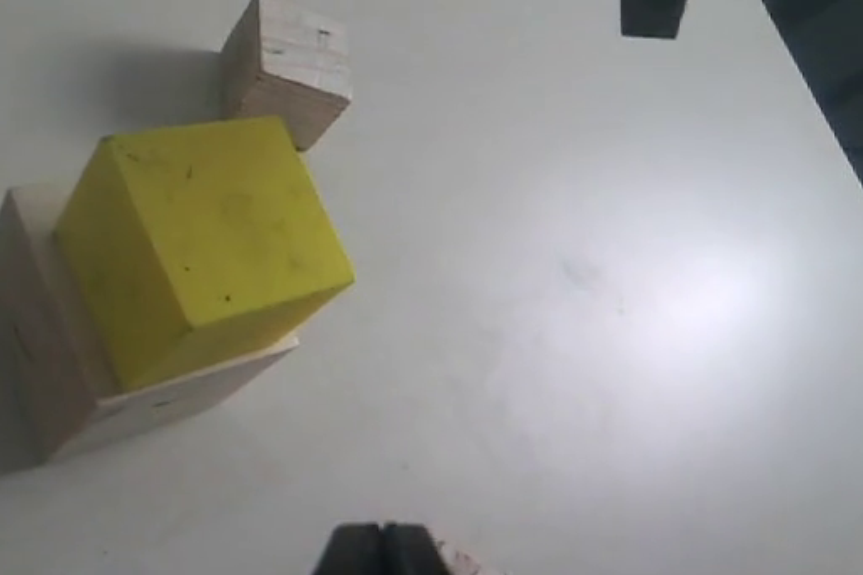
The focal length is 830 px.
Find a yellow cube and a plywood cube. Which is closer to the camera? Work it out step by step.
Yellow cube: at (199, 242), depth ≈ 23.4 cm
Plywood cube: at (285, 59), depth ≈ 40.0 cm
Comparison: 23.4 < 40.0
Closer to the camera: yellow cube
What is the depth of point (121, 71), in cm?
40.7
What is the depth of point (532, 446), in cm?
46.8
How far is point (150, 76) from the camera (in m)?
0.415
